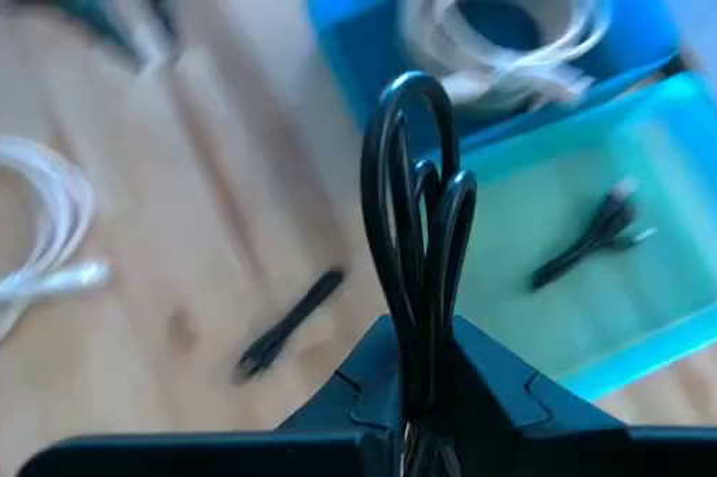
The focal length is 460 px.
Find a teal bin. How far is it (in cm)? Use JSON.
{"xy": [662, 297], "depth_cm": 37.7}
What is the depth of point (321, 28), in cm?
39.4
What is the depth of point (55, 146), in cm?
37.6
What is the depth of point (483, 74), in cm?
34.2
